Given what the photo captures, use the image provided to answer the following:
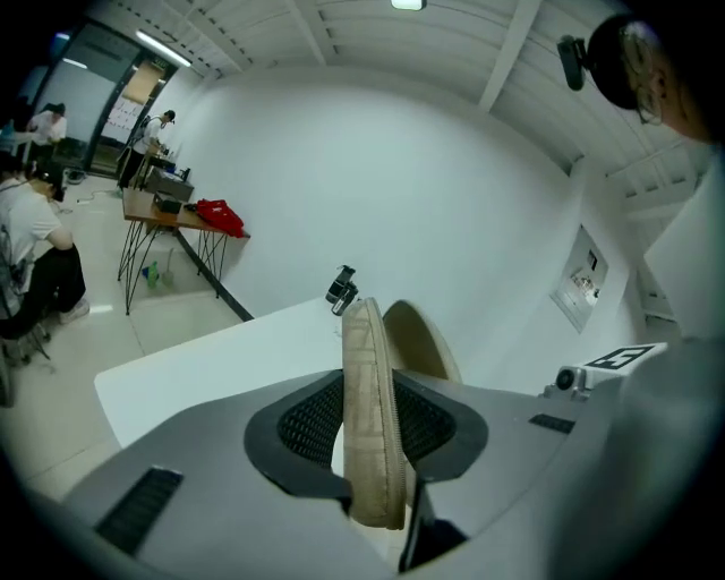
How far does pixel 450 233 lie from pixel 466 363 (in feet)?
2.89

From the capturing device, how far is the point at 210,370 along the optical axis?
28.8 centimetres

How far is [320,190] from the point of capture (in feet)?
3.78

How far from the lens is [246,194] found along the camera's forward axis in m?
1.29

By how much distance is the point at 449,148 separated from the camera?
924mm

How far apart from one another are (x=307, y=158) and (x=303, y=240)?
0.69 meters

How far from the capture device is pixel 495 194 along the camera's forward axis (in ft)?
2.92

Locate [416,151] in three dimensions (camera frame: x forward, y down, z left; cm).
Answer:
(97.7, -96.0, -37.7)

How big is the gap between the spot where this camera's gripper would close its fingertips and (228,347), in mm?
460

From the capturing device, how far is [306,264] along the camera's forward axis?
124.3 cm

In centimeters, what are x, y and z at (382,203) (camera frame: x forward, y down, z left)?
(107.2, -57.1, -13.5)

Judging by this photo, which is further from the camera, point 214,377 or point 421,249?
point 421,249

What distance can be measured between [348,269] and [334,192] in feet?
1.97

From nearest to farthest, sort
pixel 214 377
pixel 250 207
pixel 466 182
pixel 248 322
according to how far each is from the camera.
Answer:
pixel 214 377 → pixel 248 322 → pixel 466 182 → pixel 250 207

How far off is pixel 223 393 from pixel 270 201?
145.2 cm

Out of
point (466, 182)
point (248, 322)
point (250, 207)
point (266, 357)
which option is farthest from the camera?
point (250, 207)

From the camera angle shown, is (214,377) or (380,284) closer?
(214,377)

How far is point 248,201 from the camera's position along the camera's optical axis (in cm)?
129.2

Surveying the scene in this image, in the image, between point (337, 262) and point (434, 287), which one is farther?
point (337, 262)

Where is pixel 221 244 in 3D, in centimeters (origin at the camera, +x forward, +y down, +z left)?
(135.5, -43.0, 135.9)

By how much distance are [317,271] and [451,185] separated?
110.6 cm

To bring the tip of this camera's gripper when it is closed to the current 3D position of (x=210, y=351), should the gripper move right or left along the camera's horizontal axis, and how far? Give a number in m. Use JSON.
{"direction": "left", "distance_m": 0.382}

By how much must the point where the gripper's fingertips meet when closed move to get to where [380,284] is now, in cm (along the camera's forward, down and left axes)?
(102.8, -7.7, -11.2)

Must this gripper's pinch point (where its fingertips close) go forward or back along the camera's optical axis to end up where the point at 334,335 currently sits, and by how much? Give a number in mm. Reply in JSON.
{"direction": "forward", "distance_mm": 638}

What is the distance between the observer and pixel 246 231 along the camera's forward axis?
1.33 m

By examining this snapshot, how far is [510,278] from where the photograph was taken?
923 mm

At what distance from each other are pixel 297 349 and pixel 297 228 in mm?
996
